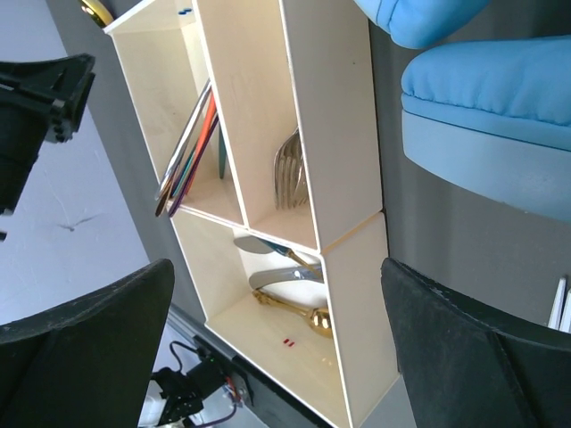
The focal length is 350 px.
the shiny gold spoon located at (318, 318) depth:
35.0 centimetres
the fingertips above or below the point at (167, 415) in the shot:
above
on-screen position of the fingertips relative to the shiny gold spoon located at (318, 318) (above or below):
above
